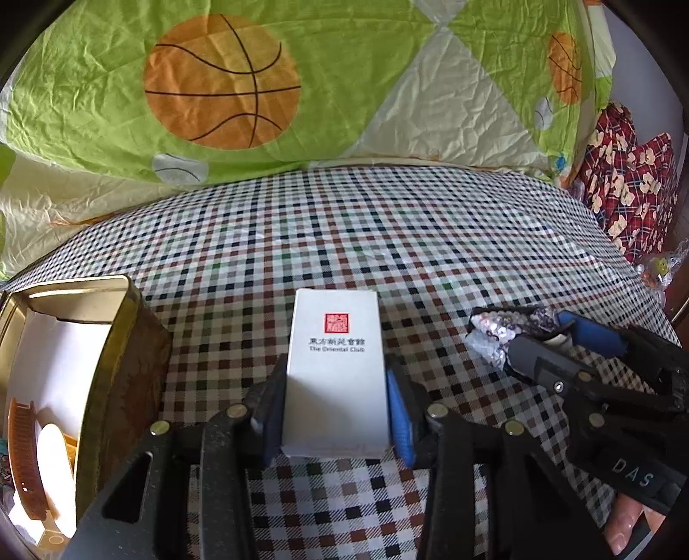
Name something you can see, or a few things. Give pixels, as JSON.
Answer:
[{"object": "tin", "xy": [103, 345]}]

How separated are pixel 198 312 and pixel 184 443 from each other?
108 mm

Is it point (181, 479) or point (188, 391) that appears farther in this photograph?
point (188, 391)

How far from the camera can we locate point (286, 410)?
9.1 cm

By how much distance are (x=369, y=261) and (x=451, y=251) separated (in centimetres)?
7.3

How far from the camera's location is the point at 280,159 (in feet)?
0.86

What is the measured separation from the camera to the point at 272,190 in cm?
26.2

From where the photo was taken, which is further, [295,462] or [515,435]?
[295,462]

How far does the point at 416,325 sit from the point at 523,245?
0.565ft

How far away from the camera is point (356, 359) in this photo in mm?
106

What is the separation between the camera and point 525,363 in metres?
0.10

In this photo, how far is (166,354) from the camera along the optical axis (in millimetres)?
130

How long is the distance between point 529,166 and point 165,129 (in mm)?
538

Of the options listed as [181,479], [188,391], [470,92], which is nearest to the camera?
[181,479]

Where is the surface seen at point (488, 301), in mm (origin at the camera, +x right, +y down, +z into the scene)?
(110, 5, 168)

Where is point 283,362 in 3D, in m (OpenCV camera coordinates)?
(-0.023, 0.029, 0.108)

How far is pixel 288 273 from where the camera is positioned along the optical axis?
182 millimetres

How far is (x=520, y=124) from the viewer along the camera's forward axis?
274 millimetres
